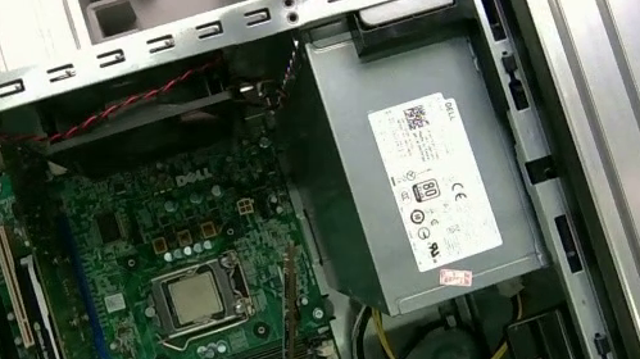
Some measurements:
Along the camera's depth axis, the grey power box at pixel (405, 171) relative to the green motherboard at pixel (118, 289) is closer.
For the green motherboard at pixel (118, 289) to get to the grey power box at pixel (405, 171), it must be dragged across the image to the right.
Horizontal move in the image needed to bring the green motherboard at pixel (118, 289) to the white label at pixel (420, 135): right.
